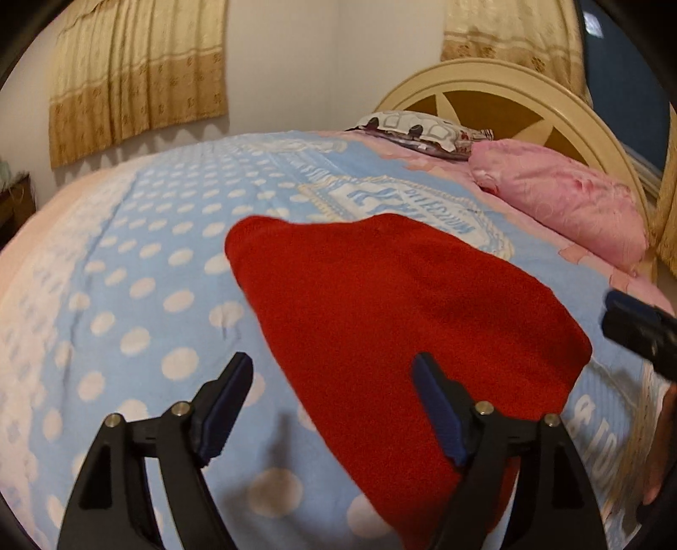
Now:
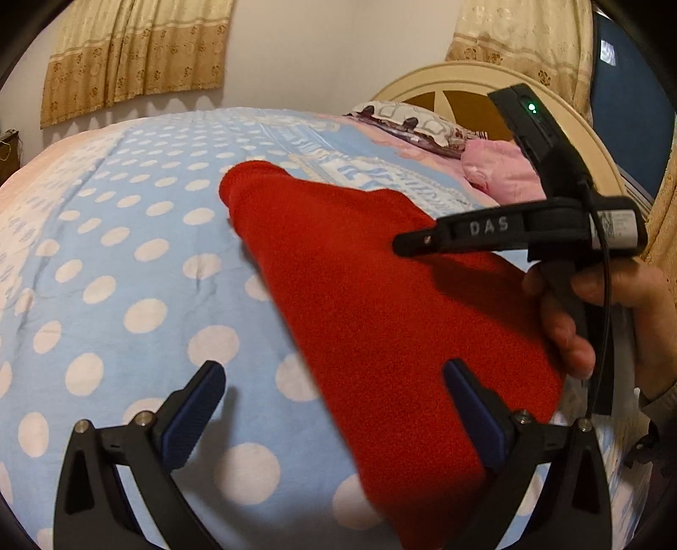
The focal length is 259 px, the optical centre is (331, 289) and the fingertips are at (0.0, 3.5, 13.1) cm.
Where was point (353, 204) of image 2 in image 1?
[350, 241]
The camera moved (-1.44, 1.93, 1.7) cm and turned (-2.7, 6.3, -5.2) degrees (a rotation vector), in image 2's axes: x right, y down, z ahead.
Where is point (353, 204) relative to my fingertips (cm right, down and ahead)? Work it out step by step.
In image 1: (350, 241)
Lens distortion: too large to triangulate
Depth: about 20.1 cm
Right of the camera: about 1.8 cm
Down from the camera: about -6.9 cm
From the fingertips = (right, down, depth) - fingertips = (1.8, -6.9, 20.1) - (0.0, 3.5, 13.1) = (1.8, -10.4, 7.0) cm
Would the fingertips close on that exact spot? no
